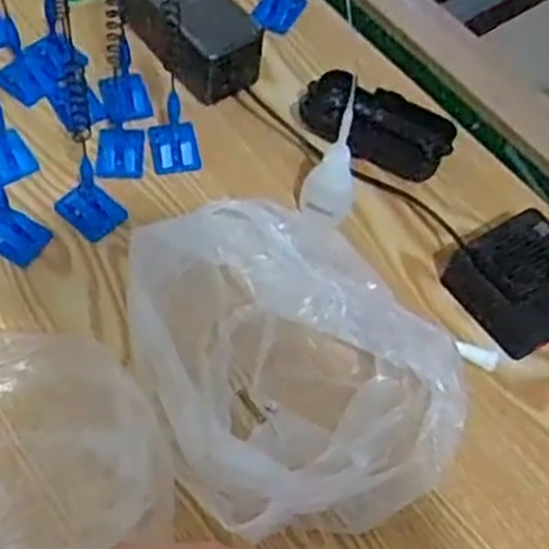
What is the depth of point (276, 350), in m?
0.46
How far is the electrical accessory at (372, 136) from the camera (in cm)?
59.4
